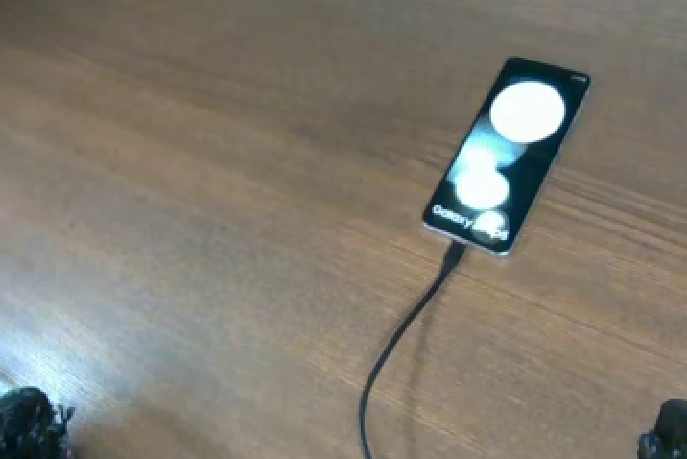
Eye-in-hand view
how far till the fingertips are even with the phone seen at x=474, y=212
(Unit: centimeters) 34.5 centimeters
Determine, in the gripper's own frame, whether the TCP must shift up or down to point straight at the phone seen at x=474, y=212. down
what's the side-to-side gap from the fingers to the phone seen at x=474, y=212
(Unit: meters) 0.085 meters right
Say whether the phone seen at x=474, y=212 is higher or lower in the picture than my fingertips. higher
